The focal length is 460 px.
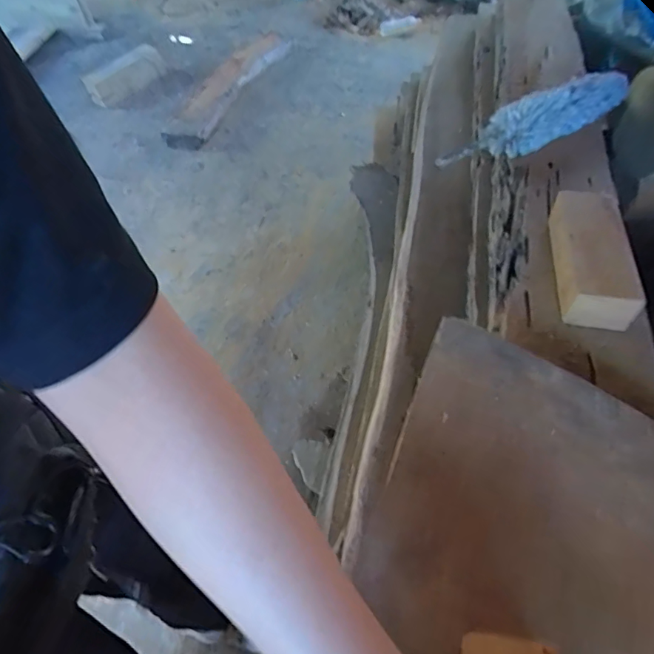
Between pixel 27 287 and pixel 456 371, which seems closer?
pixel 27 287

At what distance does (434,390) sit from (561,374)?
10.3 centimetres

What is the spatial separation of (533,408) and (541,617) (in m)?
0.141

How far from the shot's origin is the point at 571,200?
50.4cm

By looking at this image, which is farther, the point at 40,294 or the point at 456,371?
the point at 456,371

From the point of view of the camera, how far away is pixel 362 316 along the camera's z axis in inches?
55.19

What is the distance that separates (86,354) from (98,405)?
2.0cm

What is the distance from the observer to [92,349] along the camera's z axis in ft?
0.503

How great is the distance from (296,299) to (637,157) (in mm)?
986

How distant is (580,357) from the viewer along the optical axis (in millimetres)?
406

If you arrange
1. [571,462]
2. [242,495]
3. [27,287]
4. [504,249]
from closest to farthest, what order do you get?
1. [27,287]
2. [242,495]
3. [571,462]
4. [504,249]

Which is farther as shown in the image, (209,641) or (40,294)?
(209,641)

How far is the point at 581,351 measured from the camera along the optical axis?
0.408 metres

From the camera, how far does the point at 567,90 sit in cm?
62.1

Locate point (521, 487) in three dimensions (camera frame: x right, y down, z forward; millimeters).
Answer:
(132, 110, 313)

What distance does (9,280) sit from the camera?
0.446 feet

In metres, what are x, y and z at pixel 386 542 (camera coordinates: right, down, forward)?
(0.038, 0.137, 0.292)

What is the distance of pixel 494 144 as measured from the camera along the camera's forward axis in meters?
0.618

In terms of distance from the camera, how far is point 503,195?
1.965 feet

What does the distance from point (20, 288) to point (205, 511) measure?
0.094 meters

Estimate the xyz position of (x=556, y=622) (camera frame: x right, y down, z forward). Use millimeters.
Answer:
(131, 169, 263)

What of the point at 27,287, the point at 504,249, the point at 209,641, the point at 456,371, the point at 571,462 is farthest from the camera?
the point at 209,641

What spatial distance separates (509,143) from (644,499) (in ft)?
1.587
